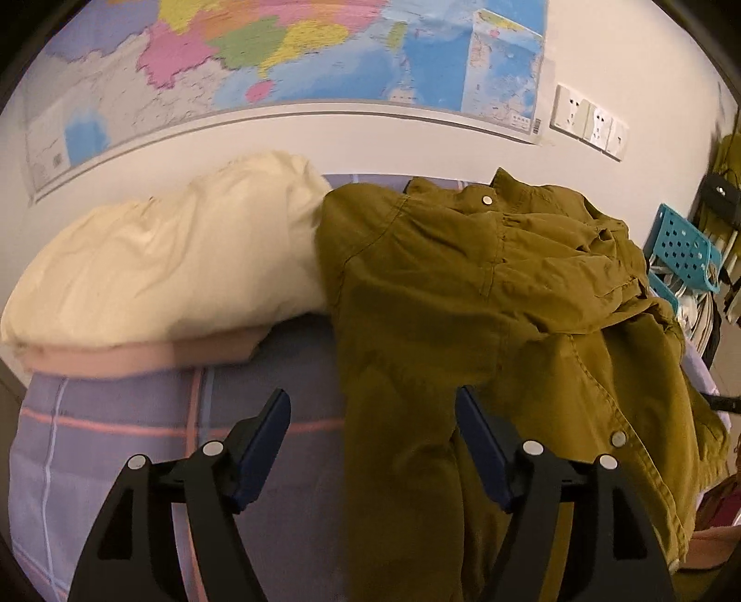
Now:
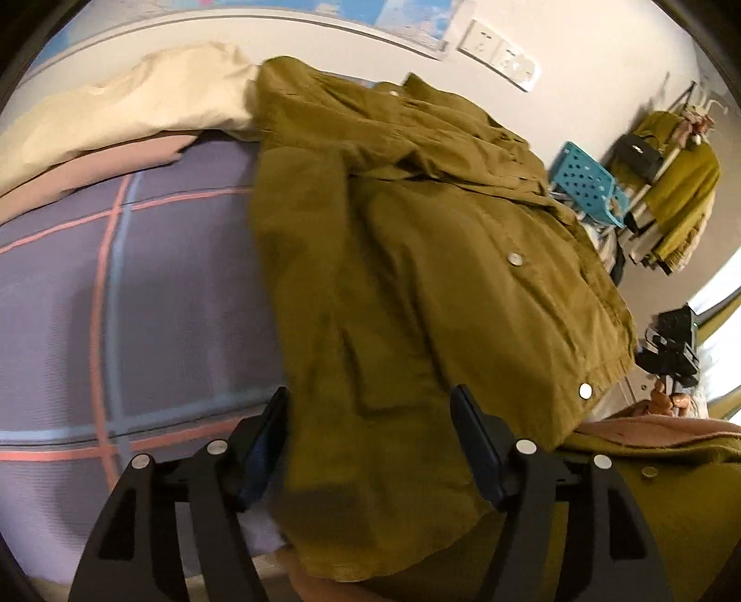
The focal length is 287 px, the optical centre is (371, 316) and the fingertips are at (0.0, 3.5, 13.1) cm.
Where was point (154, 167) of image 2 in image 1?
[229, 366]
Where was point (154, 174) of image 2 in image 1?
[232, 375]
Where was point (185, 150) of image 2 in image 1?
[261, 344]
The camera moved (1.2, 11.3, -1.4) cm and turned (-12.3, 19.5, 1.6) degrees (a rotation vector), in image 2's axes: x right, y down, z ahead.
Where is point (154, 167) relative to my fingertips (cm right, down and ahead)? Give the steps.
Match in image 1: (229, 366)
Lens distortion: too large to triangulate
Depth by eye ~ 16.7 cm
Right of the camera ~ -18.5 cm
Down from the camera ~ -12.7 cm
Offset = (right, down, depth) - fingertips = (-18.5, -12.7, 16.7) - (0.0, 3.5, 13.1) = (-18.5, -16.2, 3.6) cm
Between the fingers? no
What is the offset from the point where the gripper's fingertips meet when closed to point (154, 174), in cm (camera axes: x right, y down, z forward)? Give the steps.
Match in image 1: (232, 375)
Lens distortion: too large to triangulate
Depth by eye ~ 16.5 cm
Right of the camera ~ -18.1 cm
Down from the camera ~ -11.8 cm
Offset = (right, down, depth) - fingertips = (-18.1, -11.8, 16.5) - (0.0, 3.5, 13.1) = (-18.1, -15.3, 3.4) cm
Between the fingers? no
